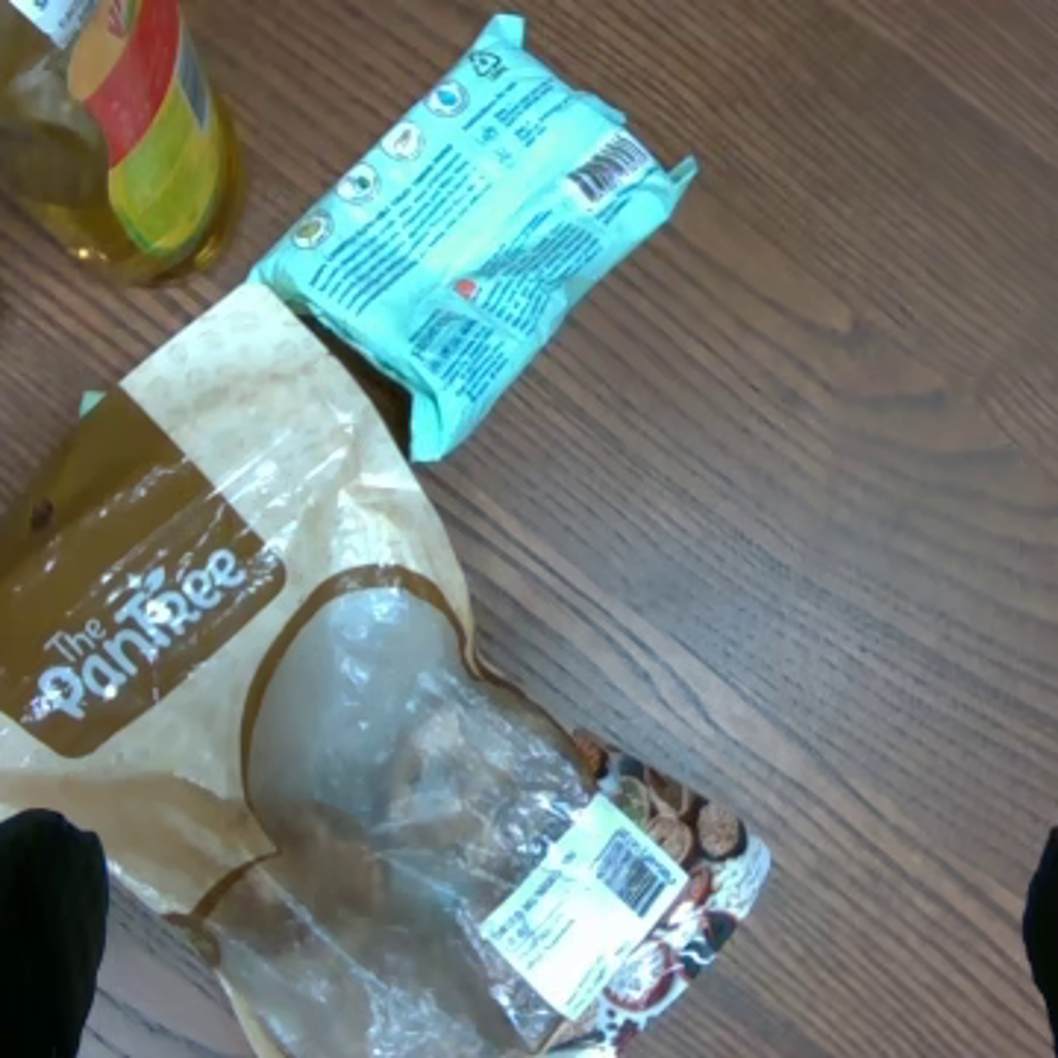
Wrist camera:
Report x, y, z in centimetres for the white label, relative to the camera, with axes x right, y down, z forward.
=> 0.7, 9.7, 25.3
Report the vector from the camera to the teal packet as three numbers in centimetres, with axes x right, y down, z forward.
=> -2.1, -8.9, 27.4
